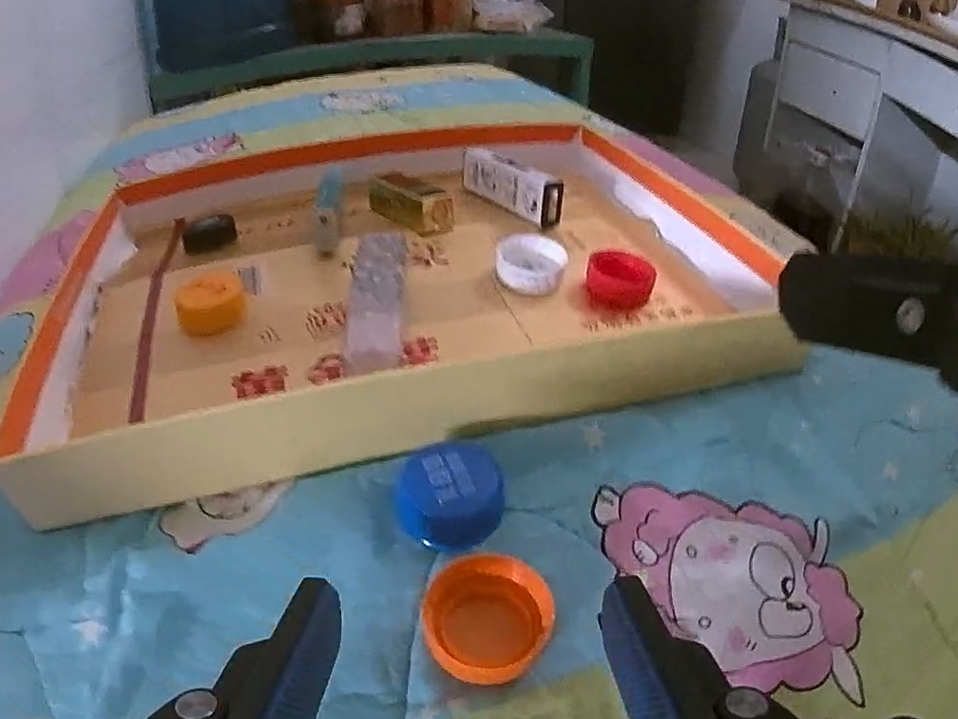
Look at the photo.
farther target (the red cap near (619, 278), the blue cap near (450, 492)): The red cap.
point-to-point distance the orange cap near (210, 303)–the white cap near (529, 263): 5.3 inches.
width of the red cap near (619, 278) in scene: 1.2 inches.
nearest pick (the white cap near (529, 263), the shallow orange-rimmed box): The shallow orange-rimmed box.
